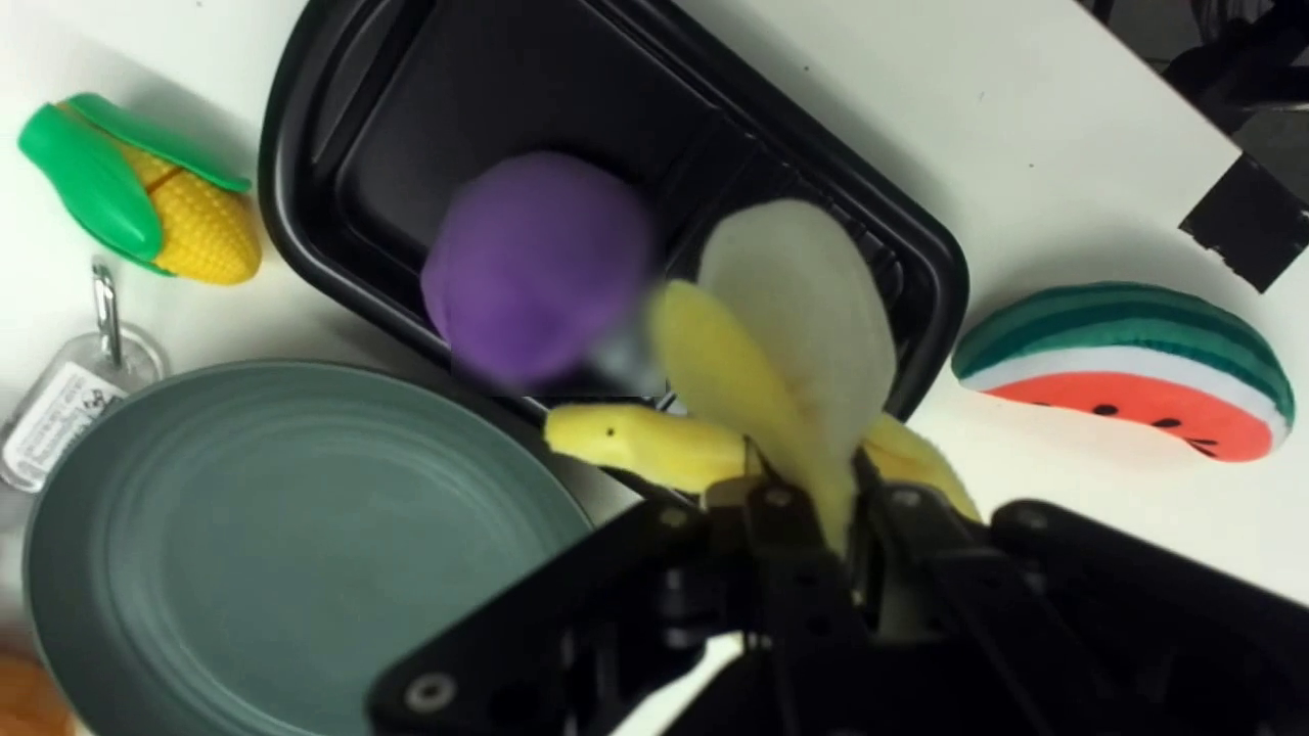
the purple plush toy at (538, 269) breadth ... 2.6 inches
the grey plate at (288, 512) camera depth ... 13.3 inches
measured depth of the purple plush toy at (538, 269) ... 9.4 inches
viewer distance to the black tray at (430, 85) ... 10.6 inches
